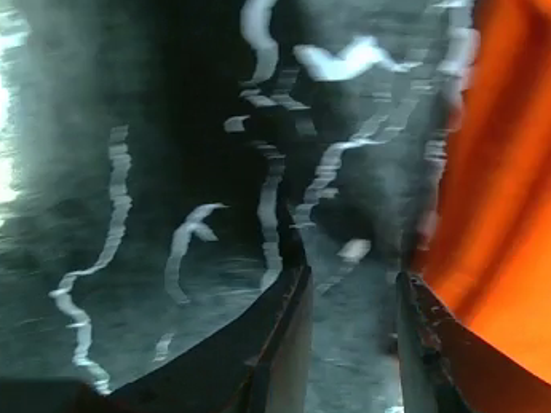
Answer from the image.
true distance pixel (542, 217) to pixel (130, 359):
10.3 centimeters
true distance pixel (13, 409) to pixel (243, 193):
10.5 centimeters
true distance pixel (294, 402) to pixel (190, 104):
6.1 centimeters
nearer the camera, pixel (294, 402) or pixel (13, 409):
pixel (13, 409)
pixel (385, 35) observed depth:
12.7 centimeters
